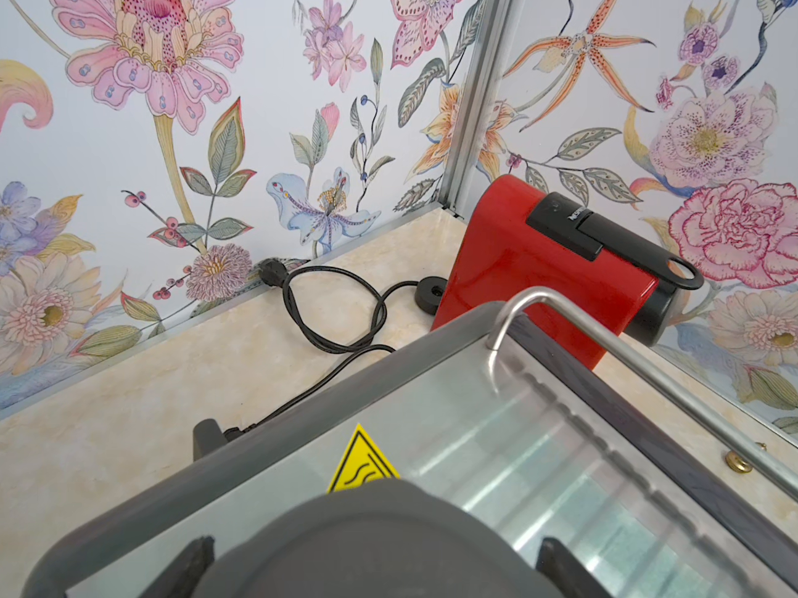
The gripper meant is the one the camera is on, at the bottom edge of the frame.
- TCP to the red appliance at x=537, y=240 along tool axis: 33.2 cm.
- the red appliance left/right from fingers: Right: 15.5 cm.
